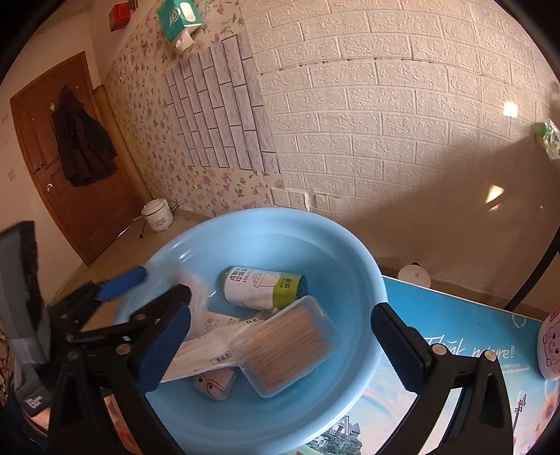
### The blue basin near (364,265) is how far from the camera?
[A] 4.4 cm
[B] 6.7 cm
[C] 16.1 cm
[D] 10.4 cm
[C]

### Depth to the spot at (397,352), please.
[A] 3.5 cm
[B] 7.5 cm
[B]

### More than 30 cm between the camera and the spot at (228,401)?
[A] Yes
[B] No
[B]

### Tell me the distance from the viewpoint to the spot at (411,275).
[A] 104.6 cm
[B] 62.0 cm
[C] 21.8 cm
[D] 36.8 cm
[B]

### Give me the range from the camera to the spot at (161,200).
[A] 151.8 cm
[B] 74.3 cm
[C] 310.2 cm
[A]

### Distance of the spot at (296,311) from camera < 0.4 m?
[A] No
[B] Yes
[B]

